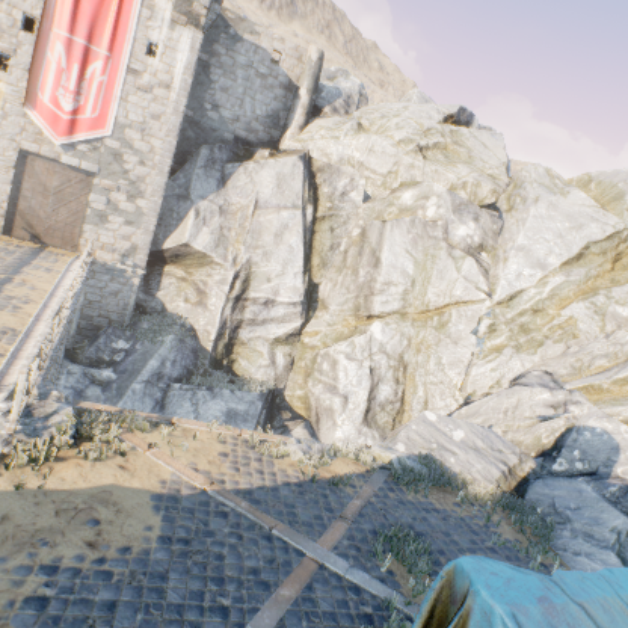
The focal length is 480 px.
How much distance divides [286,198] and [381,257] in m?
6.86

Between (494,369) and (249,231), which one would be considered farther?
(249,231)

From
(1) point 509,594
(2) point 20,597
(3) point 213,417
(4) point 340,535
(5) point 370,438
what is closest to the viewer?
(1) point 509,594

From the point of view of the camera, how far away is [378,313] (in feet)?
75.0

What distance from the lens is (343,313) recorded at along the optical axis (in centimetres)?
2465

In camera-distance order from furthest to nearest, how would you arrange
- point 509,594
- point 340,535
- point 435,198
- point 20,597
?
1. point 435,198
2. point 340,535
3. point 20,597
4. point 509,594

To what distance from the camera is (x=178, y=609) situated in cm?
608

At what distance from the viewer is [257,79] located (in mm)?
28280

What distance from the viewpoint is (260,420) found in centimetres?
2334

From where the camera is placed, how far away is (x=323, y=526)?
27.8ft

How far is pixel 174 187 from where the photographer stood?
27.7m

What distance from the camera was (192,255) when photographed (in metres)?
26.4

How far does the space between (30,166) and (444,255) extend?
19.4 metres

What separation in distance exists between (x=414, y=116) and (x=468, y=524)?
25.9 metres

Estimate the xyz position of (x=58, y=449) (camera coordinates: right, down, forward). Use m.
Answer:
(-4.07, 2.19, 8.37)

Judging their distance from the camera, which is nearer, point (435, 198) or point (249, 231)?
point (435, 198)

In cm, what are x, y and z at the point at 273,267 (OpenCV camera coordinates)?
(-198, -246, 2629)

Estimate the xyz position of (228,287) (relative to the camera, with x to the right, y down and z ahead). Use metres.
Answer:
(-4.28, -1.38, 25.95)

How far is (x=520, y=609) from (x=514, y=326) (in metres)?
19.1

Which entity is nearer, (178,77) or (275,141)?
(178,77)

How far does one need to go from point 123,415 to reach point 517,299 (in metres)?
16.6

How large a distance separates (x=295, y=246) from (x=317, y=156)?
623cm

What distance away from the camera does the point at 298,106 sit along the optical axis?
2885cm
